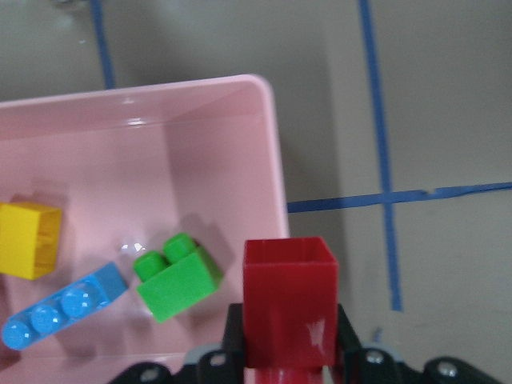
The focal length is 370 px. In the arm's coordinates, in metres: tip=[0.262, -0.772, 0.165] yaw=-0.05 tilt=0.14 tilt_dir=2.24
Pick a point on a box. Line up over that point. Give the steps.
Box: at (142, 164)
Where the gripper would land: (285, 325)
Error right in the picture ≈ -0.126 m
Error up in the picture ≈ 0.084 m
Picture right, in the arm's axes = (cos(yaw), sin(yaw)) = (cos(-0.05), sin(-0.05)) = (0.999, -0.050)
Picture up, in the arm's axes = (-sin(yaw), cos(yaw)) = (0.050, 0.999)
Move = error right × picture right + error up × picture up = -0.126 × (0.999, -0.050) + 0.084 × (0.050, 0.999) = (-0.122, 0.090) m
Target = tip + move = (0.262, -0.772) + (-0.122, 0.090) = (0.140, -0.682) m
Length of the move = √((-0.122)² + 0.090²) = 0.152 m
Lined up to begin with (within 0.02 m)? 0.152 ≥ 0.02, so no
